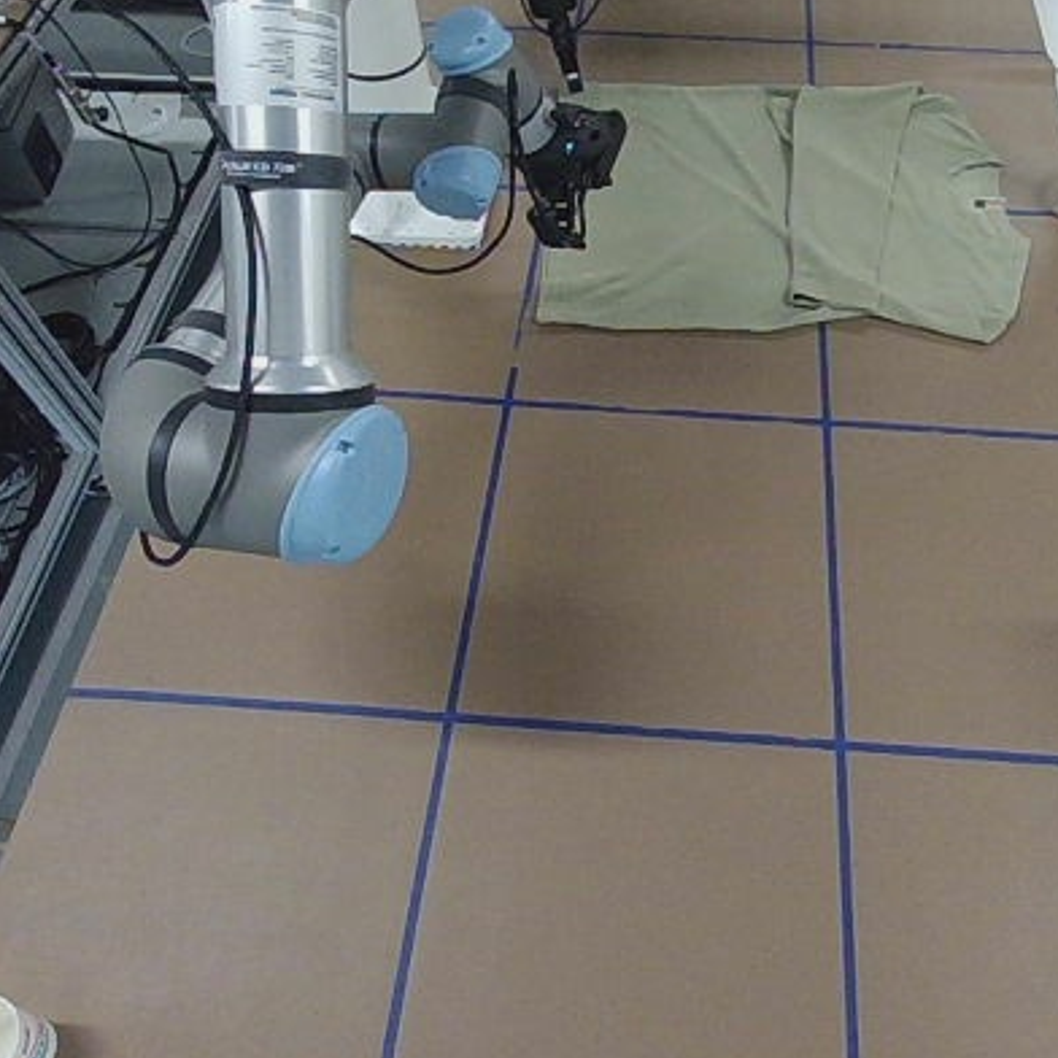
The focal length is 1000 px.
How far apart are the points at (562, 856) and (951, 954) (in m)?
0.36
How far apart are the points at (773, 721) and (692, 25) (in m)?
1.22
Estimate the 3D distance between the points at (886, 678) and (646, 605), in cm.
26.5
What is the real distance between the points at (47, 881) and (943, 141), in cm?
147.6
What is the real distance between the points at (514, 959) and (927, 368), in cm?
83.7
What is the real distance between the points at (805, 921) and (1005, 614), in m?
0.39
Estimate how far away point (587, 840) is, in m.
0.95
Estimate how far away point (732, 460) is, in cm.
120.1
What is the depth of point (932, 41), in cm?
169.7
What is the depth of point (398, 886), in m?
0.93
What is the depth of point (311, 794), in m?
0.98
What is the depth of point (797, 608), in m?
1.09
